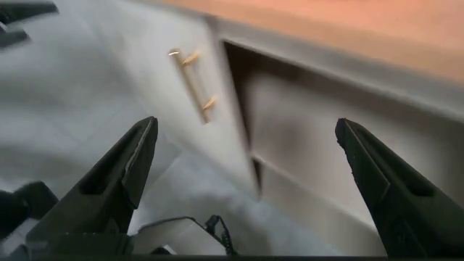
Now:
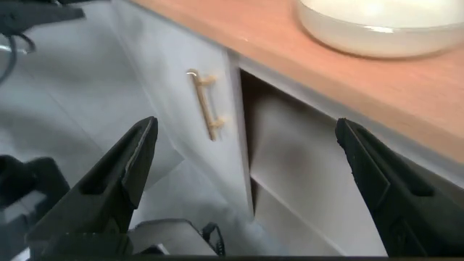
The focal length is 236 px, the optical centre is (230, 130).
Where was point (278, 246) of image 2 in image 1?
[285, 222]
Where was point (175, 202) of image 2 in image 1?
[178, 198]
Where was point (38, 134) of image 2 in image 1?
[21, 158]
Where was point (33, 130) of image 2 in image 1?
[16, 156]
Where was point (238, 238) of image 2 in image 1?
[246, 221]
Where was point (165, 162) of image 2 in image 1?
[163, 160]
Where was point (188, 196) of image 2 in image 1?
[190, 189]
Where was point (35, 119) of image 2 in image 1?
[15, 144]
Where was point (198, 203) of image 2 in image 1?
[200, 194]
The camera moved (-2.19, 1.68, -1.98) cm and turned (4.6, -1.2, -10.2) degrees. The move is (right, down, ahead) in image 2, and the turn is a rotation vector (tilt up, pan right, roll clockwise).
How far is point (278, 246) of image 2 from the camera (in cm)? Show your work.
In image 1: (285, 222)
Lens distortion: small
Without the rotation = (285, 222) rotated by (-4.6, 1.2, 10.2) degrees = (273, 254)
Shift in y = 254 - 246 = 8 px, too small to triangulate
Depth by eye ≈ 83.8 cm
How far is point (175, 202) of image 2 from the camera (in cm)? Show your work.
In image 1: (178, 198)
Lens distortion: small
Without the rotation = (178, 198) rotated by (-4.6, 1.2, 10.2) degrees = (169, 208)
Shift in x = 169 - 175 = -6 px, too small to triangulate
Depth by eye ≈ 100.0 cm
